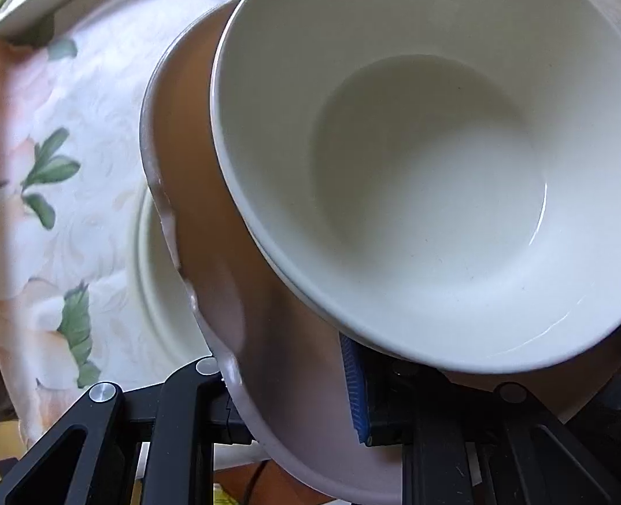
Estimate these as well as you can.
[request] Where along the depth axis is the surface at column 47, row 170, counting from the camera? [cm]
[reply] 19.4 cm
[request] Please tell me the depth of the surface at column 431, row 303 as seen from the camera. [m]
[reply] 0.094 m
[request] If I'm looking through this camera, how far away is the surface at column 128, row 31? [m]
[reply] 0.200 m
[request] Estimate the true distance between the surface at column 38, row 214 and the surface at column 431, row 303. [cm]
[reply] 24.1 cm
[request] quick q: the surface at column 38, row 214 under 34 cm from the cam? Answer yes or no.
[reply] yes
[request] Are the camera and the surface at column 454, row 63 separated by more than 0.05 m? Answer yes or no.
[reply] yes
